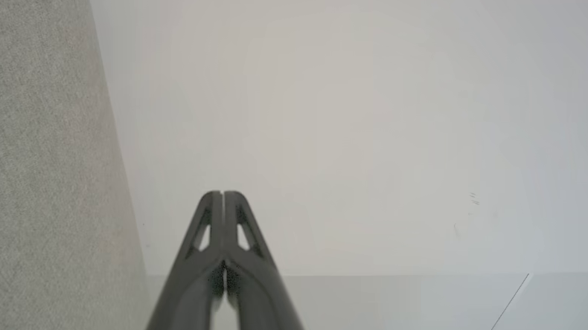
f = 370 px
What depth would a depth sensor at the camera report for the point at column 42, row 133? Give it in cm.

22 centimeters

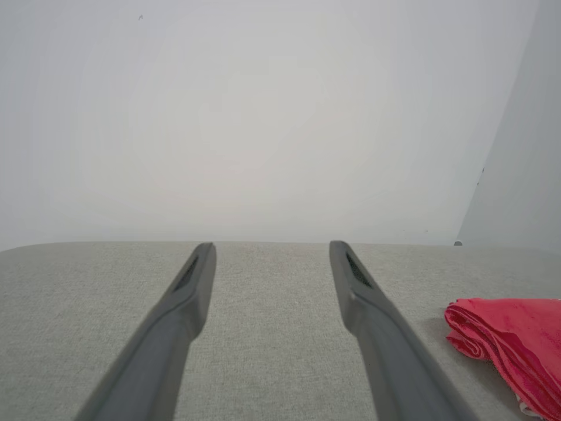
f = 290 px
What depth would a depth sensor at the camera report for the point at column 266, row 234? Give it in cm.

67 centimeters

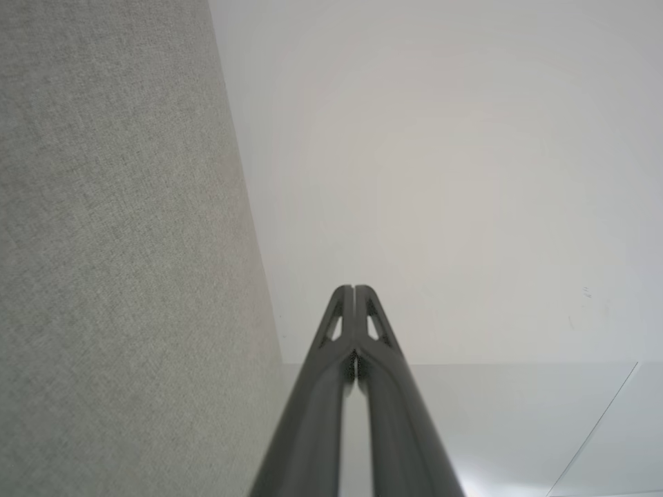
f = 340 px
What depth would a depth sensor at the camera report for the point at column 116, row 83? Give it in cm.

19 centimeters

